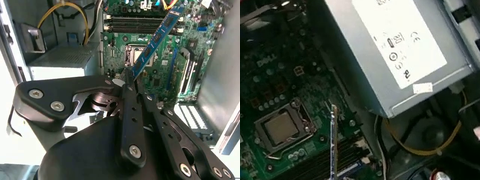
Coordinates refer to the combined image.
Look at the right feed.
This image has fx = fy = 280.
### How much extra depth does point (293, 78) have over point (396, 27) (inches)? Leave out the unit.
4.8

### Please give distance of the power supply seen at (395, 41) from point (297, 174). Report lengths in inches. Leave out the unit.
8.4

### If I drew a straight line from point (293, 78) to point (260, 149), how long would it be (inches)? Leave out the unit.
3.9

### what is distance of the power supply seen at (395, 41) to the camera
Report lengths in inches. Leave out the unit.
8.8

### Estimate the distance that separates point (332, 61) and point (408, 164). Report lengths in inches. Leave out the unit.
6.7

